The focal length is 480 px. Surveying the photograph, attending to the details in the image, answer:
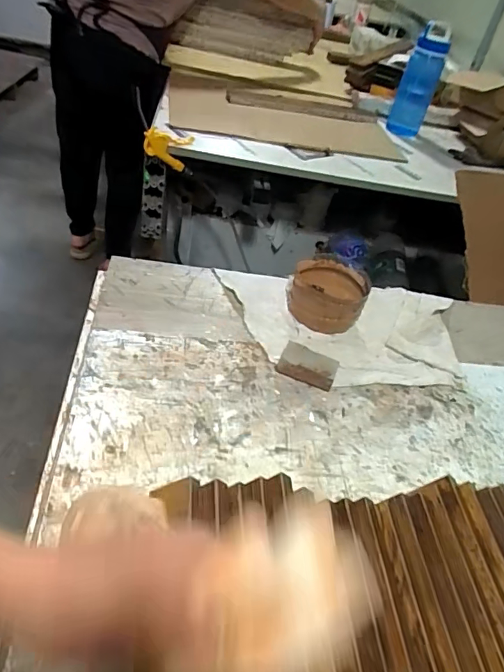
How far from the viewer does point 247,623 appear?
0.844 ft

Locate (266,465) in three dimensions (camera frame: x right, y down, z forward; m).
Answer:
(0.015, 0.133, 0.496)

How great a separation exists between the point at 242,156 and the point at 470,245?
22.41 inches

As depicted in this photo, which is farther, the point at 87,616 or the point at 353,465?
the point at 353,465

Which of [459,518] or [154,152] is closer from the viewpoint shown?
[459,518]

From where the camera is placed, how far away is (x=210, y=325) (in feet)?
2.10

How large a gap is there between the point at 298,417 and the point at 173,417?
0.14 meters

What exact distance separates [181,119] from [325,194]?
50.0 centimetres

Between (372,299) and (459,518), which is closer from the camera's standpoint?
(459,518)

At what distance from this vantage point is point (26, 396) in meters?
1.58

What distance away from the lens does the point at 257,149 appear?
1.22 m

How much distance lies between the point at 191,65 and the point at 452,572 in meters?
1.77

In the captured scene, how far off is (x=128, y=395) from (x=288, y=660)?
1.090 ft

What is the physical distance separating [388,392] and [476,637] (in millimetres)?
286

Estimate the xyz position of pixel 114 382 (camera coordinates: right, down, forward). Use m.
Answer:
(-0.153, 0.052, 0.536)

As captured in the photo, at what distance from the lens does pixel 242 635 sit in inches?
10.07

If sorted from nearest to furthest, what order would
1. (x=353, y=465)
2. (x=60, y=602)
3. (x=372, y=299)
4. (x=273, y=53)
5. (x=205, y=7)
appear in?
(x=60, y=602) → (x=353, y=465) → (x=372, y=299) → (x=205, y=7) → (x=273, y=53)

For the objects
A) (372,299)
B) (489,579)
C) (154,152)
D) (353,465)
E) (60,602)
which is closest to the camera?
(60,602)

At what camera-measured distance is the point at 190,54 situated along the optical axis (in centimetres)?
174.8

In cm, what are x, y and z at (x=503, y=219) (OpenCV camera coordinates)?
(46.4, -21.5, 89.0)

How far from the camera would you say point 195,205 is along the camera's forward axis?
1.53 metres

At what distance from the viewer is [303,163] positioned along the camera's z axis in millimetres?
1187

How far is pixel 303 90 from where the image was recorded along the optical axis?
1575 millimetres
